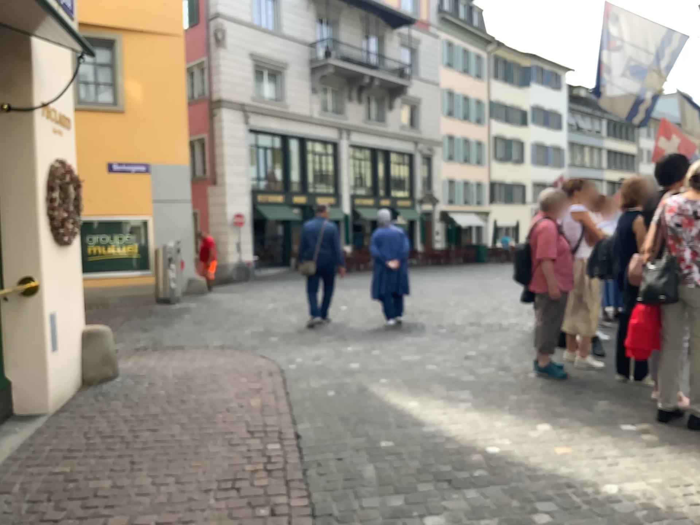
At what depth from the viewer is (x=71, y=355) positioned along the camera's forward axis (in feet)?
15.5

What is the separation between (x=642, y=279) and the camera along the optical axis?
374cm

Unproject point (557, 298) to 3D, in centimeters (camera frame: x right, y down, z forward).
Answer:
(175, 29, 482)

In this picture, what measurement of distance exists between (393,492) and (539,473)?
2.49 feet

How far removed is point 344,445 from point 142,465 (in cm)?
118

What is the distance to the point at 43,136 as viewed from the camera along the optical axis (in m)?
4.29

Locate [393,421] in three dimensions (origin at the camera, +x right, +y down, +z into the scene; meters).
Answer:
(0.33, 1.07, 3.97)

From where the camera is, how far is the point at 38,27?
367 centimetres

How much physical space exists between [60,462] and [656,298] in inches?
148

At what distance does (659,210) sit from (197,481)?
3239 millimetres

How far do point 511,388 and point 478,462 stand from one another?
1474 millimetres

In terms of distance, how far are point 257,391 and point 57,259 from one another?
1870 mm

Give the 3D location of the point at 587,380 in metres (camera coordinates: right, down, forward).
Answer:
(1.95, 0.94, 4.70)

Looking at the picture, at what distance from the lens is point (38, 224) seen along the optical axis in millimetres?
4223

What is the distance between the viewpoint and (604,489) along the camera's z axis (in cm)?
281

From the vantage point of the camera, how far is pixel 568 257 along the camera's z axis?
480 cm

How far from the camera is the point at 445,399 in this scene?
4.37m

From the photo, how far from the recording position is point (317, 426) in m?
3.97
